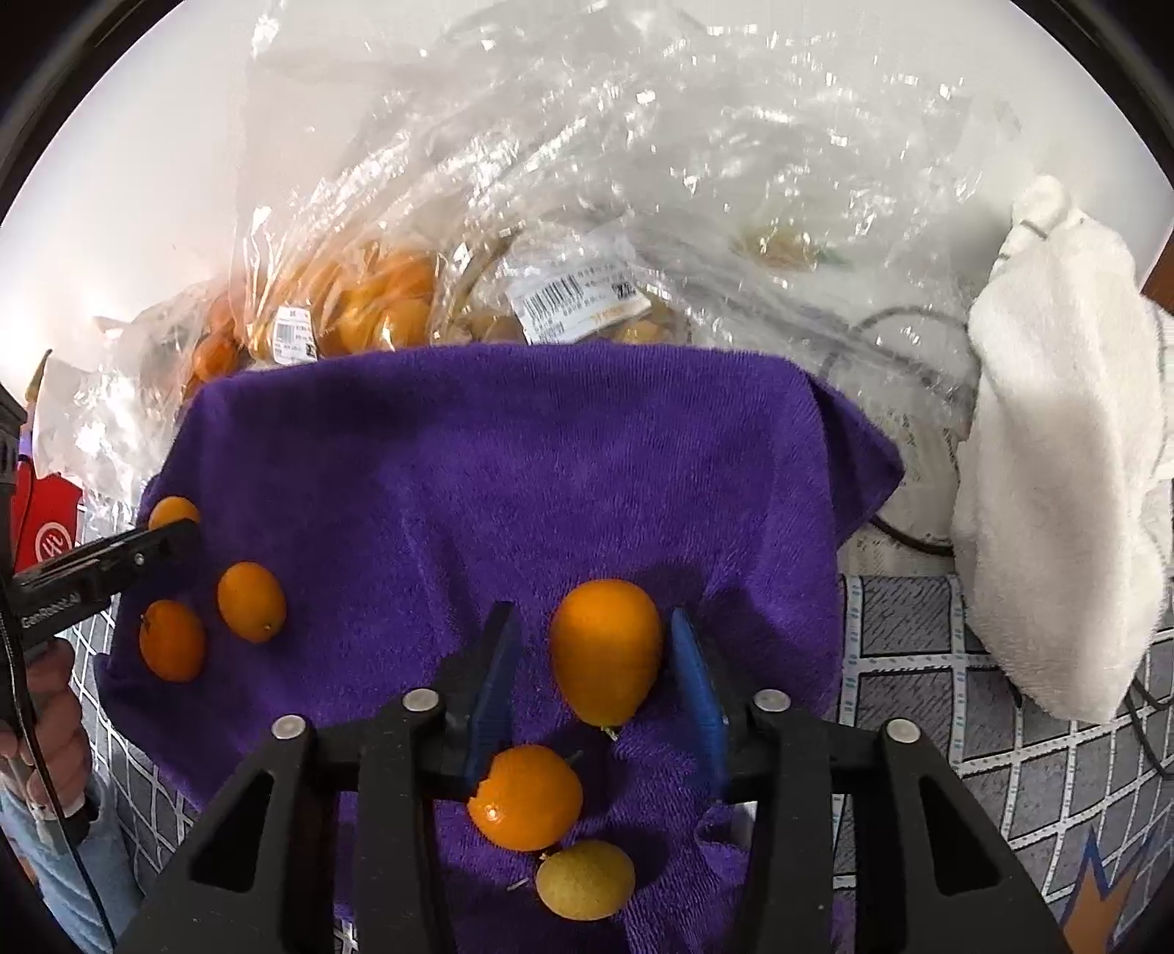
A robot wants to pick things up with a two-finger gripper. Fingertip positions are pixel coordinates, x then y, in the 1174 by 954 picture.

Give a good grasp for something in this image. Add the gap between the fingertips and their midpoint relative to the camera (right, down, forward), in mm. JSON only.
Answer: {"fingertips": [[251, 666], [279, 550]], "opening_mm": 54, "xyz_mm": [-143, 47, 153]}

